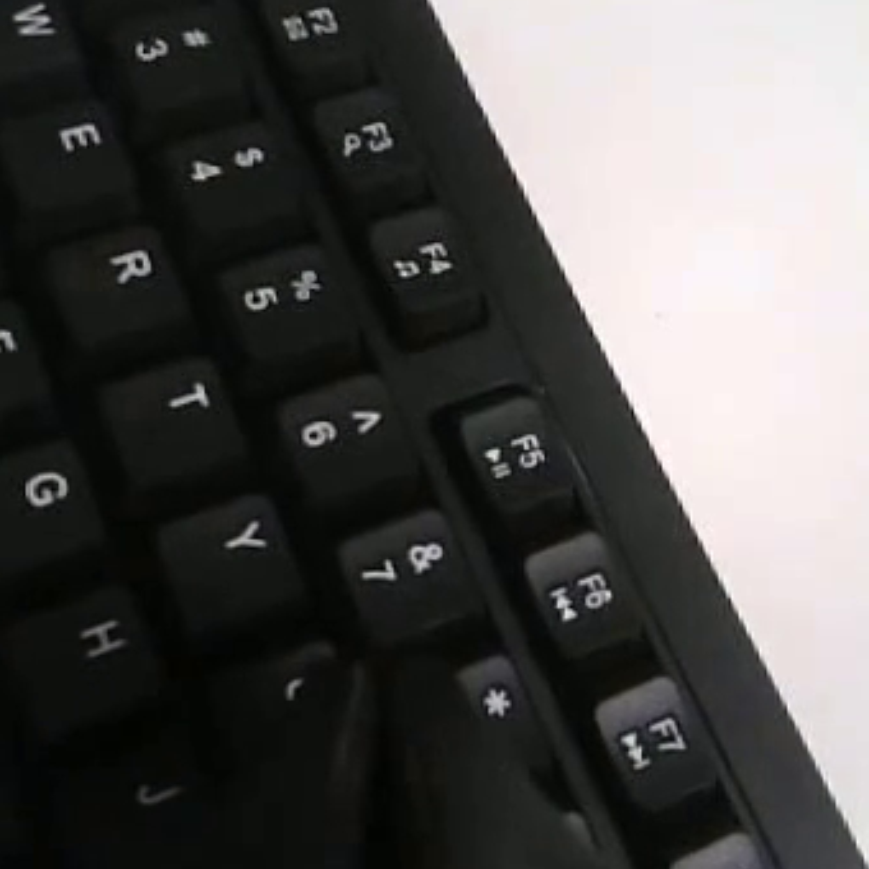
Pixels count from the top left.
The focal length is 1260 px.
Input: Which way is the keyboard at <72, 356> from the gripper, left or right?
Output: Hmm, left.
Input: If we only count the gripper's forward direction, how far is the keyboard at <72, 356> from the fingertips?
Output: 4.6 cm in the pointing direction.
